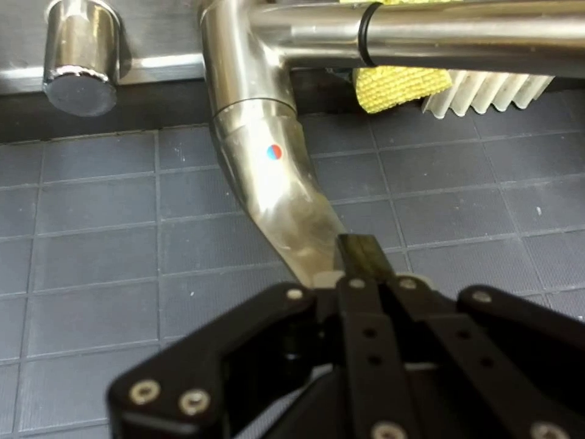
1. how far between the spot at pixel 376,209 and the faucet handle near 280,185
Use a full sentence.
The segment joining the spot at pixel 376,209 and the faucet handle near 280,185 has a length of 168mm.
2. If you measured straight from the spot at pixel 400,255 to the spot at pixel 102,165 with a ruler, what would you get? Use a full sentence.
The distance from the spot at pixel 400,255 to the spot at pixel 102,165 is 267mm.
3. Please determine how far apart the spot at pixel 512,153 and the spot at pixel 467,46 are. Use a full sentence.
A string stretched from the spot at pixel 512,153 to the spot at pixel 467,46 would measure 254mm.
4. Tell me the distance from the viewpoint to the faucet handle near 280,185. Use a full sentence.
The camera depth at the faucet handle near 280,185 is 231mm.
5. How far is the spot at pixel 384,326 from the spot at pixel 101,46? Use a full sentence.
The straight-line distance between the spot at pixel 384,326 and the spot at pixel 101,46 is 256mm.
6. 73mm — is the spot at pixel 384,326 closer than that to the camera?
Nope.
7. Tell me the distance from the viewpoint to the spot at pixel 102,165. Use a full sentence.
The camera sees the spot at pixel 102,165 at a depth of 389mm.
